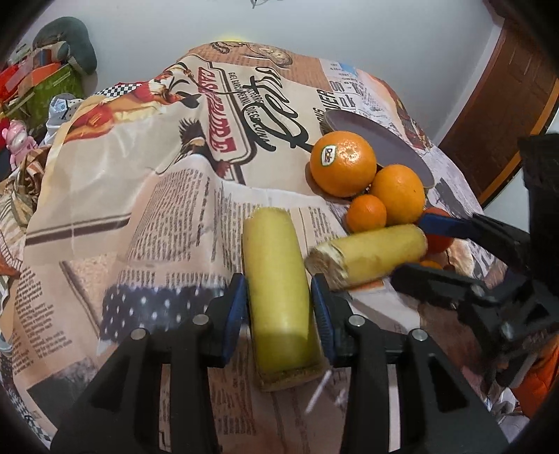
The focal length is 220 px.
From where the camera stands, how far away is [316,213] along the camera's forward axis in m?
0.186

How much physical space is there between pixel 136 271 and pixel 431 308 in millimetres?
230

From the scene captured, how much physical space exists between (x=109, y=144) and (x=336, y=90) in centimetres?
46.2

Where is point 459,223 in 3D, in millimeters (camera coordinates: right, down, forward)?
(152, -1, 135)

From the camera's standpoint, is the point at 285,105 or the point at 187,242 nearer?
the point at 187,242

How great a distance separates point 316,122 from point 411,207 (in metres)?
0.193

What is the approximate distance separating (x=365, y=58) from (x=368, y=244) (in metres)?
1.536

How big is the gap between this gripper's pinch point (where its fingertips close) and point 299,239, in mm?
44

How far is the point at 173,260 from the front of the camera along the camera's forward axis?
0.121 m

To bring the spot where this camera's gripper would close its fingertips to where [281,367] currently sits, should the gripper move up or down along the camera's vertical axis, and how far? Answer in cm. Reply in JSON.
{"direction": "down", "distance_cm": 3.2}

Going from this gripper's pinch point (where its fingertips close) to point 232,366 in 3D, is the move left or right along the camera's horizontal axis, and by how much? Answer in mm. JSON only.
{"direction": "left", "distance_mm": 26}

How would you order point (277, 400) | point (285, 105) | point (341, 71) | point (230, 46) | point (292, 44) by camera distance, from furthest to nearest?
point (292, 44) > point (341, 71) > point (230, 46) > point (285, 105) > point (277, 400)

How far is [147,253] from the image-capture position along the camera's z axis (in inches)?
4.87

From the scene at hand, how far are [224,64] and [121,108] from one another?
273mm

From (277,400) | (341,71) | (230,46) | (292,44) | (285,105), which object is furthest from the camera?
(292,44)

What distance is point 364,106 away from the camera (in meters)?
0.396

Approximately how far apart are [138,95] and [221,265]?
0.223 metres

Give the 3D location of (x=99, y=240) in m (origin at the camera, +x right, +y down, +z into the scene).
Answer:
(-0.158, 0.013, 0.138)

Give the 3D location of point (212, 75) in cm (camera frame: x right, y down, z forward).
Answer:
(-12.5, -27.3, 31.0)

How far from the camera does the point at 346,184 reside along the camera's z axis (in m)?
0.186

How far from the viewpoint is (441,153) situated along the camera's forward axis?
0.389 m

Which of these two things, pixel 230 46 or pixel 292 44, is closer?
pixel 230 46

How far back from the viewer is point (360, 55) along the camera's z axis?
102.1 cm

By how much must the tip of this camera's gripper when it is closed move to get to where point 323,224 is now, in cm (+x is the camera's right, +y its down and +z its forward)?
(3.7, -3.6, 4.8)

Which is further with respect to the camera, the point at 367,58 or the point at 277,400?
the point at 367,58

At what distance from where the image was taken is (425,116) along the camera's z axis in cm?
150.5

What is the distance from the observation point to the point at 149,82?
18.8 centimetres
